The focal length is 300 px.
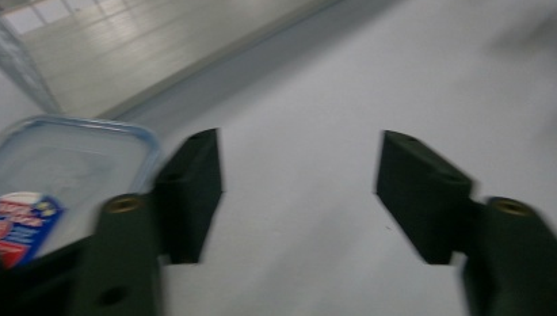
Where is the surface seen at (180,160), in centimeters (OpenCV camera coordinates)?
(-2.8, 0.1, 8.5)

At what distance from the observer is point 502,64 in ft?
0.793

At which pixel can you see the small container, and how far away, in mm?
[60,164], 203 mm

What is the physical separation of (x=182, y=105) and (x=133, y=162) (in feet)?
0.191

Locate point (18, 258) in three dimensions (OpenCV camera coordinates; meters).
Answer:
(-0.144, 0.056, 0.163)

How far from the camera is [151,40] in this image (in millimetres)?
261

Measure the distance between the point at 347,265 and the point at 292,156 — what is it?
7.7 cm

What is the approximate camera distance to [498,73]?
0.236m

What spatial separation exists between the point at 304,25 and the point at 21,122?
0.252 metres

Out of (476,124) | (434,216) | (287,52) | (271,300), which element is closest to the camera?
(434,216)

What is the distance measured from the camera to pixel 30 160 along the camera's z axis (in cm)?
20.6

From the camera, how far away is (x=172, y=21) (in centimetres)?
27.6

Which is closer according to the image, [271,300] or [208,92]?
[271,300]

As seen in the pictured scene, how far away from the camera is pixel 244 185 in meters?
0.187

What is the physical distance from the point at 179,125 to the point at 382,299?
173 mm

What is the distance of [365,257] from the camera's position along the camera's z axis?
0.518ft

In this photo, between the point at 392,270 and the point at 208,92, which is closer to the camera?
the point at 392,270

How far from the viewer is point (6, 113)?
0.234m
